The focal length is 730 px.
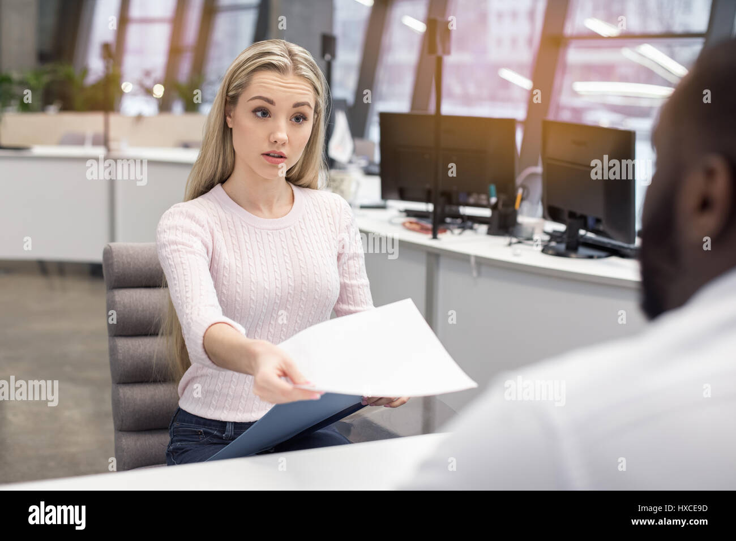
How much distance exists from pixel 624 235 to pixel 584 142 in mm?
396

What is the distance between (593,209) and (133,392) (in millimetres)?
1812

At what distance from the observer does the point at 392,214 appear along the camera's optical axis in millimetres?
3824

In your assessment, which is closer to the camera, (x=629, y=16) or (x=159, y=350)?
(x=159, y=350)

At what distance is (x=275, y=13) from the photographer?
829 cm

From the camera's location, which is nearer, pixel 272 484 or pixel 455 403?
pixel 272 484

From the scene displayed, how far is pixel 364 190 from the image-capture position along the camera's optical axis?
4.69 m

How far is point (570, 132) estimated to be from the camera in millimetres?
2844

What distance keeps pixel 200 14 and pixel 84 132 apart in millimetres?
4062

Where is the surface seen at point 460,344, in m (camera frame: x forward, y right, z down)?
(2.84, 0.36, 0.29)

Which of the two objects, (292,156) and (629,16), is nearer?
(292,156)

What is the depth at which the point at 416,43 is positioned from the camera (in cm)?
774

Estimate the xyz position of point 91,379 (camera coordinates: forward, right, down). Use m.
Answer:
(3.64, -1.37, 0.54)

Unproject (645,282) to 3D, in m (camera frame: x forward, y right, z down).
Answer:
(0.46, 0.17, 0.01)

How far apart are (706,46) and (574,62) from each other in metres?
5.89

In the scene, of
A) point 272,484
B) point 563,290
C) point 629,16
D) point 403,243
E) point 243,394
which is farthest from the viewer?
point 629,16

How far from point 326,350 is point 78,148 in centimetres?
562

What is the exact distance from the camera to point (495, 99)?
682 cm

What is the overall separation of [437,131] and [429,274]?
675 mm

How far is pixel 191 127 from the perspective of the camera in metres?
7.39

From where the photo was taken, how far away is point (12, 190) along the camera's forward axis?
5.37 m

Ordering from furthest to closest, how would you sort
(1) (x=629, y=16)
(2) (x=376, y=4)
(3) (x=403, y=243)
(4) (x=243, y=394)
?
(2) (x=376, y=4)
(1) (x=629, y=16)
(3) (x=403, y=243)
(4) (x=243, y=394)

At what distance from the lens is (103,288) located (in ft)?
17.8
